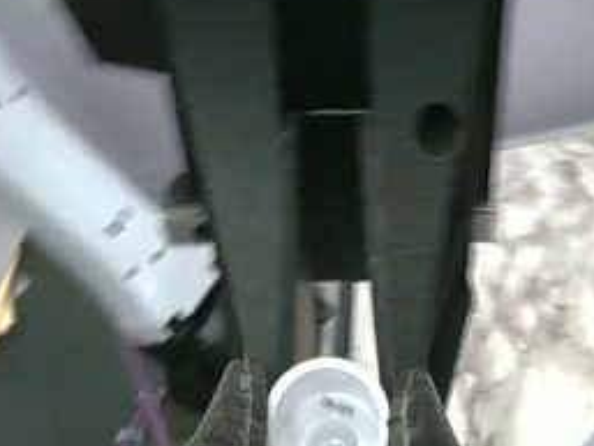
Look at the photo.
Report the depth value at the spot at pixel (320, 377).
about 12.9 centimetres

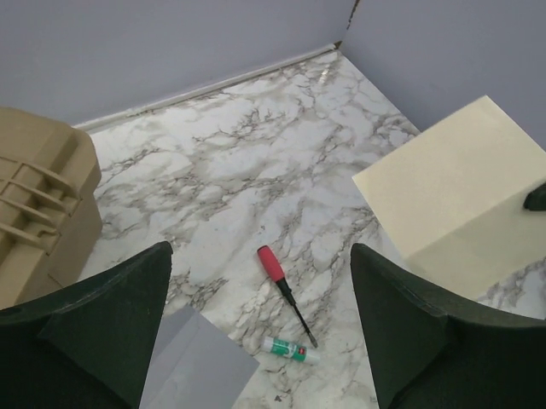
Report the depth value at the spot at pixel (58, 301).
about 8.2 centimetres

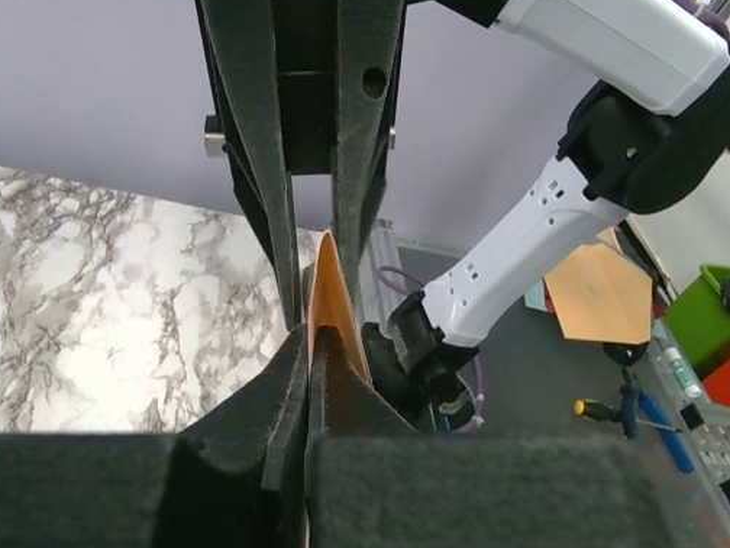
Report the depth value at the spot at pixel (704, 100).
about 37.3 centimetres

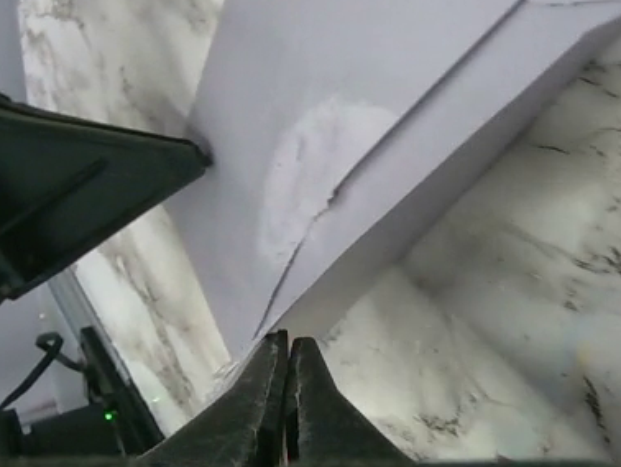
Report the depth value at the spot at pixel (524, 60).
about 12.7 centimetres

